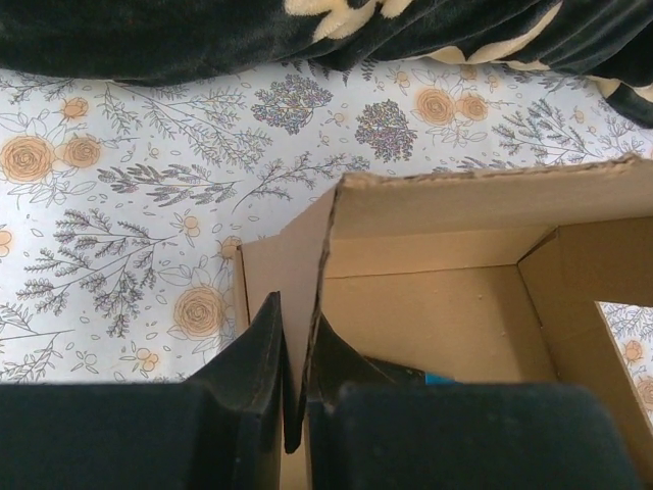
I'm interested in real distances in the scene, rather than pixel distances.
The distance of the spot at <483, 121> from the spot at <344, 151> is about 148 mm.
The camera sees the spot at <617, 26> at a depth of 363 mm.
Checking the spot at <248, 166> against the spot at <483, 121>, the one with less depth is the spot at <248, 166>.
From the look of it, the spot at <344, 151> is 394 mm from the camera.
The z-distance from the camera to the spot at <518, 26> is 326 mm.
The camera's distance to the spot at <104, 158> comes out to 343 mm.
